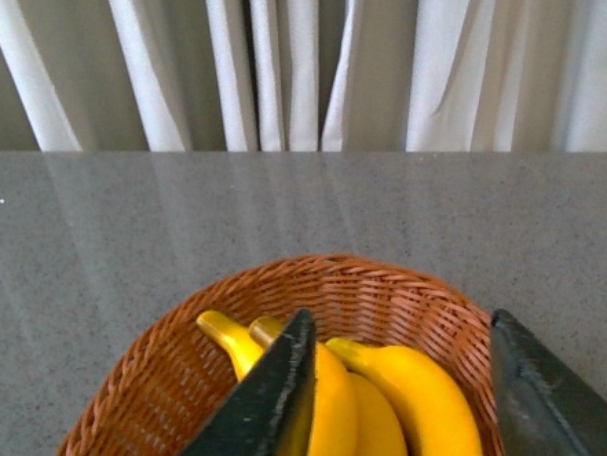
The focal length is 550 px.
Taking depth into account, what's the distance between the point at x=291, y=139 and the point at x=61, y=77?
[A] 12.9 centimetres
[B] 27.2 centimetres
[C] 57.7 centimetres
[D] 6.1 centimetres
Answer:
[B]
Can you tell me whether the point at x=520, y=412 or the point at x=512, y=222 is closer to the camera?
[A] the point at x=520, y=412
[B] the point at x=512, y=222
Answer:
[A]
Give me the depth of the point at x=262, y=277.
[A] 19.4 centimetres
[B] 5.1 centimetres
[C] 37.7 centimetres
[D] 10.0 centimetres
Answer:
[C]
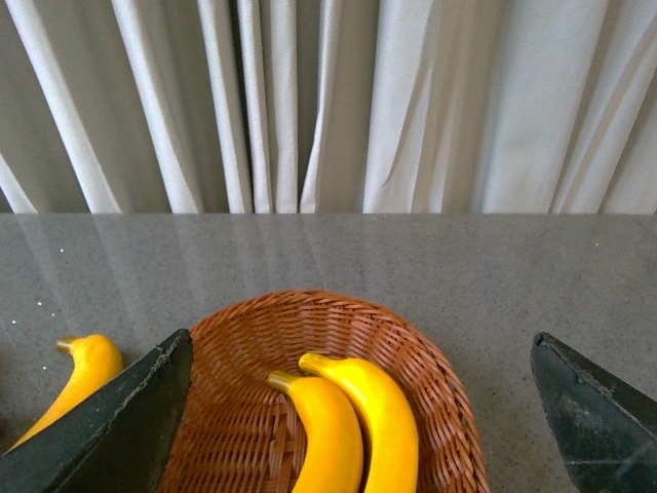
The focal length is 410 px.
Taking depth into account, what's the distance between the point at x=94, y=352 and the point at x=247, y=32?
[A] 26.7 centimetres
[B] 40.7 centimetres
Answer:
[B]
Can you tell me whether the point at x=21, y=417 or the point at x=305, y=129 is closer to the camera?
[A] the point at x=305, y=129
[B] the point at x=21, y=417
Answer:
[B]
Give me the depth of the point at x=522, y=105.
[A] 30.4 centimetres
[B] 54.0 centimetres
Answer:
[B]
